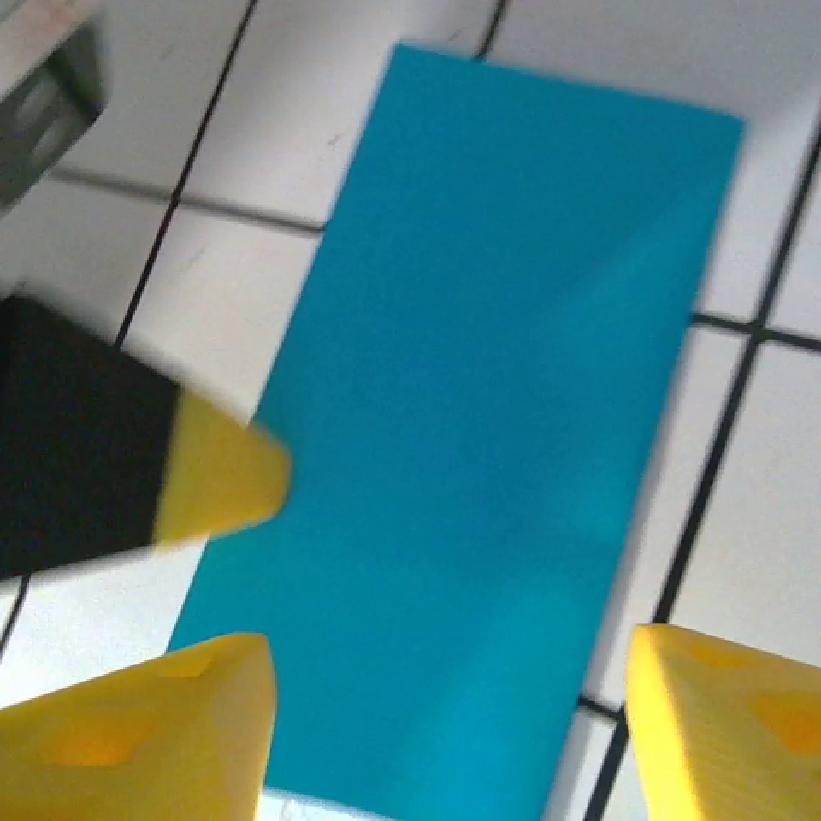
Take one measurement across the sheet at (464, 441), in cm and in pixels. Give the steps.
Actual size ≈ 10.2 cm
Endpoints: (268, 382), (638, 494)
Size in the image = √((638 − 268)² + (494 − 382)²) = 387 px
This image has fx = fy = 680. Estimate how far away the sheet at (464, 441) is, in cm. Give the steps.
Distance = focal length × actual size ÷ size in the image = 680 × 10.2 ÷ 387 = 17.9 cm
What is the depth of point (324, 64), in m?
0.231
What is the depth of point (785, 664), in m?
0.075
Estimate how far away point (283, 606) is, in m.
0.173
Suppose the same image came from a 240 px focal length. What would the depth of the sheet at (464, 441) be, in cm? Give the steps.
Distance = focal length × actual size ÷ size in the image = 240 × 10.2 ÷ 387 = 6.3 cm
